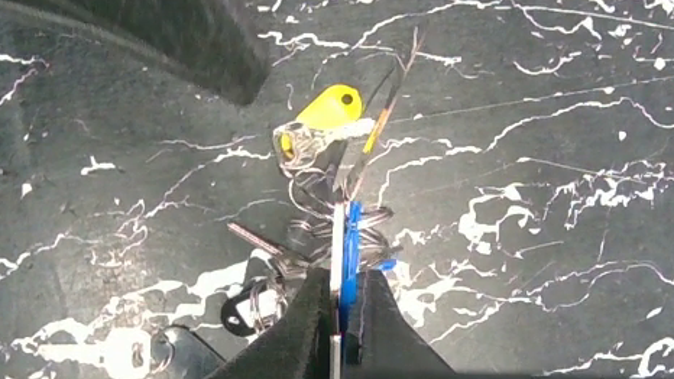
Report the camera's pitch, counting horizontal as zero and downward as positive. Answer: 84 degrees
